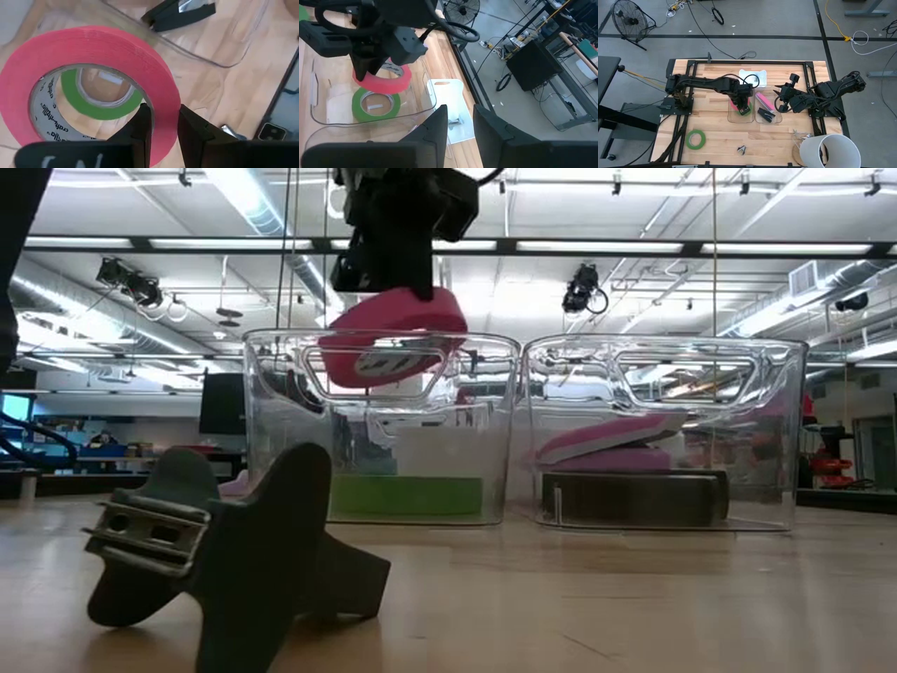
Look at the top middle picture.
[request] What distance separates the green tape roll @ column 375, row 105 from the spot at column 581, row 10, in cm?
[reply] That's roughly 323.6 cm.
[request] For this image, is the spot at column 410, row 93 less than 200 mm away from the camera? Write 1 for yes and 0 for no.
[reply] 0
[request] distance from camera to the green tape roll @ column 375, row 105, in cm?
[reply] Depth: 42.1 cm.
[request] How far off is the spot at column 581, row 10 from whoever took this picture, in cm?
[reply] The spot at column 581, row 10 sits about 234.2 cm away.
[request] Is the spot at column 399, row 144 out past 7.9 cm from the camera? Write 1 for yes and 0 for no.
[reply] 0
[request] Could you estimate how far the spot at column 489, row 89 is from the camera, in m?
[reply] Approximately 2.189 m.
